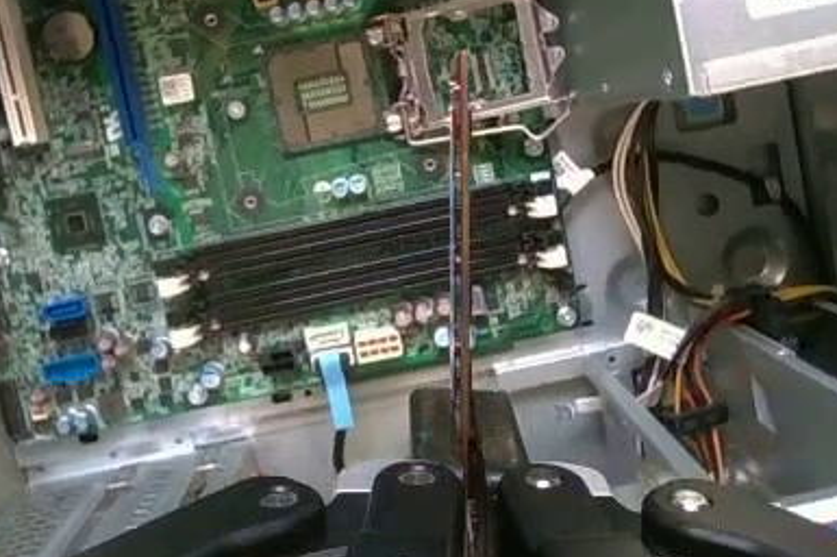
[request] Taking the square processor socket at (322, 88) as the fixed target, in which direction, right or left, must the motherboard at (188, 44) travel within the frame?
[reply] right
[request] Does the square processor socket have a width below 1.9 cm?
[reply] No.
